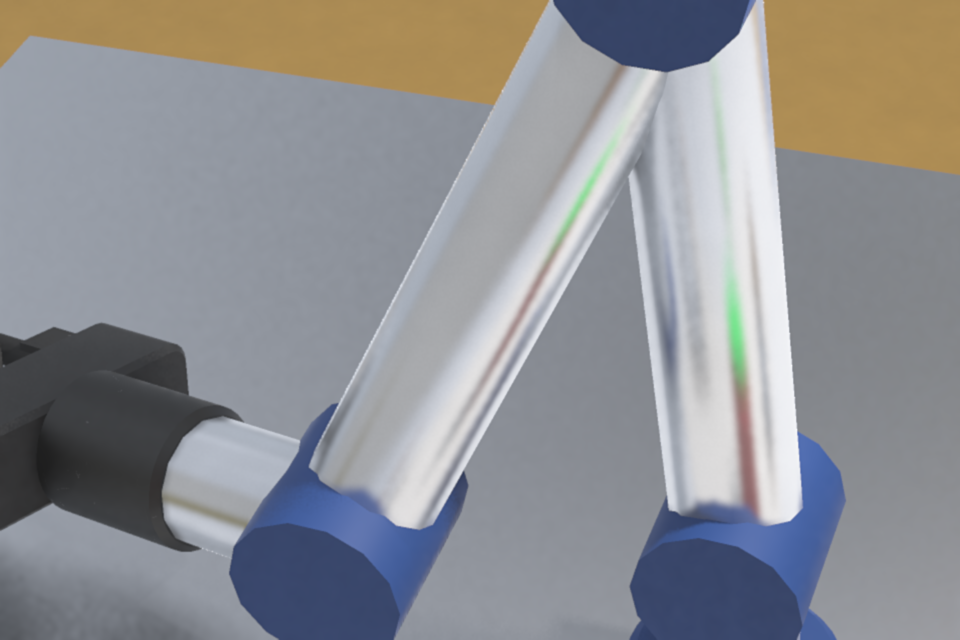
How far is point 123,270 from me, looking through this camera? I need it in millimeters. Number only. 1200
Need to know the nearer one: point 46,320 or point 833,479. point 833,479
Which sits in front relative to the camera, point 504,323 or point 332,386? point 504,323
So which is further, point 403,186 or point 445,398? point 403,186
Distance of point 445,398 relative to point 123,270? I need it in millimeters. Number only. 433
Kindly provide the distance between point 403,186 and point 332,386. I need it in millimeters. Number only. 166
